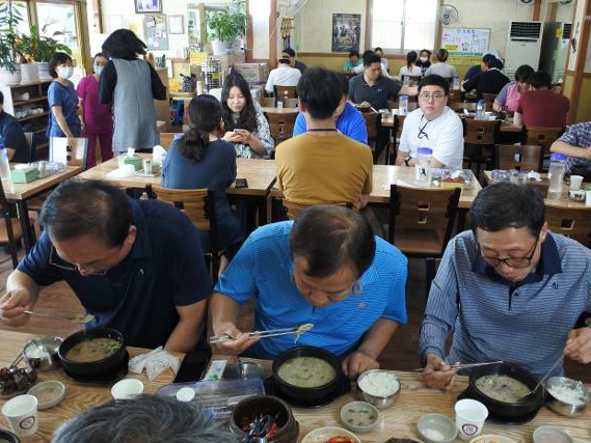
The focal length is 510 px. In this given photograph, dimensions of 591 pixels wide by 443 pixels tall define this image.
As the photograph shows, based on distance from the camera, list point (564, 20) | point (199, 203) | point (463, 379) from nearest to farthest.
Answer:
point (463, 379) < point (199, 203) < point (564, 20)

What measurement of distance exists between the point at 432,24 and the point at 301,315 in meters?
11.3

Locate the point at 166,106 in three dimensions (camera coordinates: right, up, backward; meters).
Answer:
(-2.01, 1.80, -7.88)

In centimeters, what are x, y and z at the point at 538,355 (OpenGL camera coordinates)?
(85, -47, -177)

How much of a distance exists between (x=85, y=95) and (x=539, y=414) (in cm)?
552

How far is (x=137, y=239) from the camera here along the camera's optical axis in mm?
1688

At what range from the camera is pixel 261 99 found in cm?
741

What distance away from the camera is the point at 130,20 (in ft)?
28.4

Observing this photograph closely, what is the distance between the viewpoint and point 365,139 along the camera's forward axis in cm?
413

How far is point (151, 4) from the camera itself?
8.48 meters

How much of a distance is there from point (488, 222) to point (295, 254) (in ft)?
1.94

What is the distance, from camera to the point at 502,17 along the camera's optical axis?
11.3 meters

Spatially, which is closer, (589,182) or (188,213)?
(188,213)

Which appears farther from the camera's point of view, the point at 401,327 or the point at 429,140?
the point at 429,140

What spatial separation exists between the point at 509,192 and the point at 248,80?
297 inches

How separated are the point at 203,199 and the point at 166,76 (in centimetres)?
594

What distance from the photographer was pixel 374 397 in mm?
1368

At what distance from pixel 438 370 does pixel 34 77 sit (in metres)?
6.65

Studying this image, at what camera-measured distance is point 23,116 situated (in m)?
6.42

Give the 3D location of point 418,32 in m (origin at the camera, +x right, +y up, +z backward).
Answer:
(2.81, 4.33, -11.61)

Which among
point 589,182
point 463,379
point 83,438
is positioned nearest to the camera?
point 83,438

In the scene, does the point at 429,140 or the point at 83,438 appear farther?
the point at 429,140

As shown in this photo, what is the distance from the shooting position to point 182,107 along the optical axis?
8393mm
